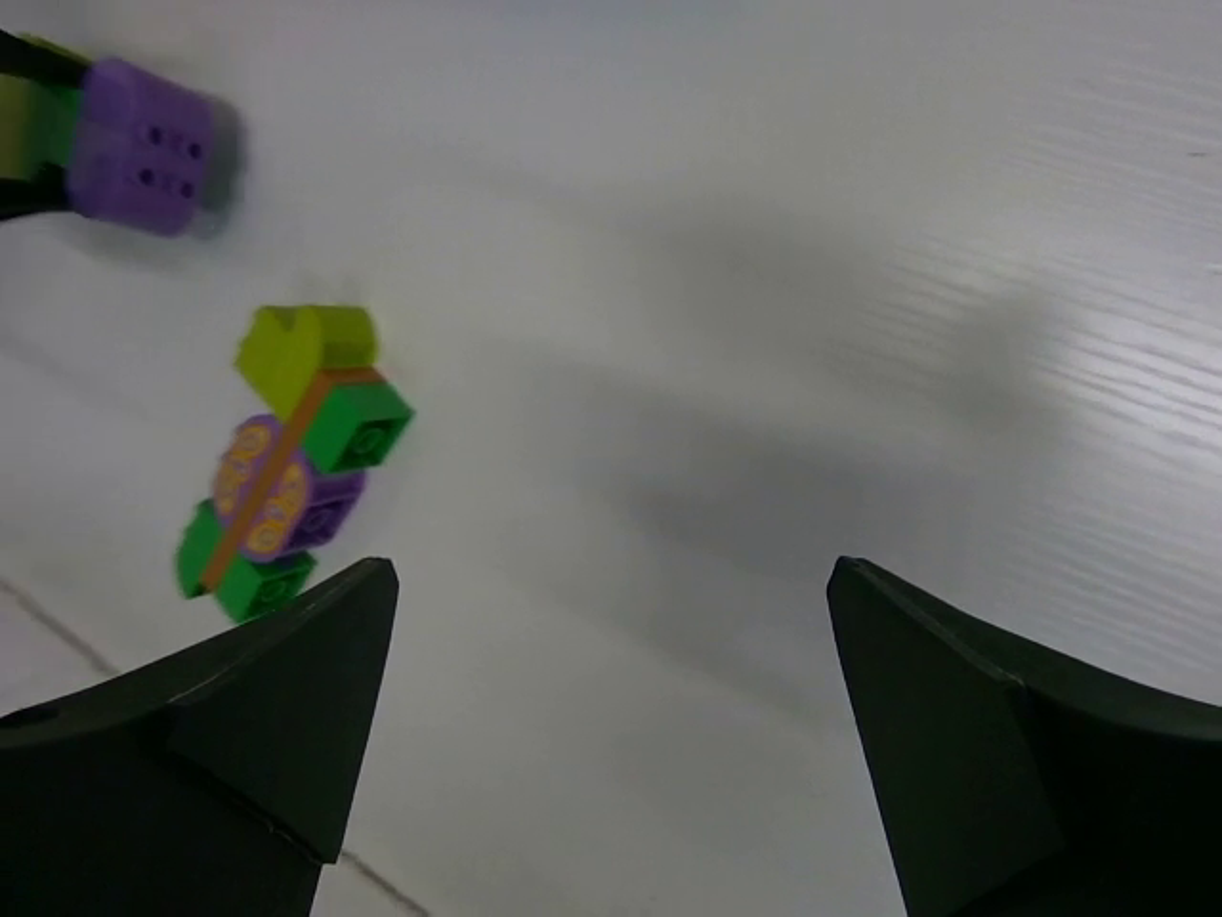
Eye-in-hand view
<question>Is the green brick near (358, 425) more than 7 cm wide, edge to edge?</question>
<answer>No</answer>
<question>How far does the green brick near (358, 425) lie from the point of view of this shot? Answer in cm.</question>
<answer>The green brick near (358, 425) sits about 28.5 cm away.</answer>
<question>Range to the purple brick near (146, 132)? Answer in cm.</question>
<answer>Its depth is about 28.9 cm.</answer>
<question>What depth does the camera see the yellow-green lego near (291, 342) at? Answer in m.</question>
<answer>Roughly 0.293 m.</answer>
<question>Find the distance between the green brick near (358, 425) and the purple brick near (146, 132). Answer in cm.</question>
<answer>Just about 14.2 cm.</answer>
